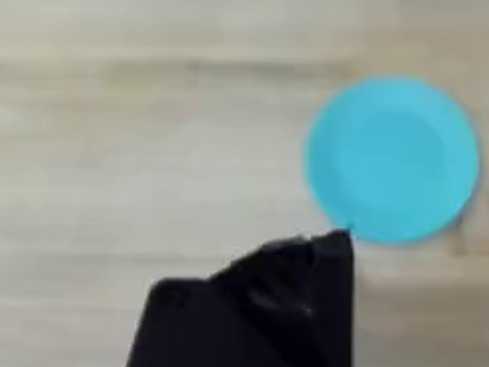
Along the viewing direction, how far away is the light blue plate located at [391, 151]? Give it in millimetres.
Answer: 489
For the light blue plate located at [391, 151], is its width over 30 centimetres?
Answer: Nope.
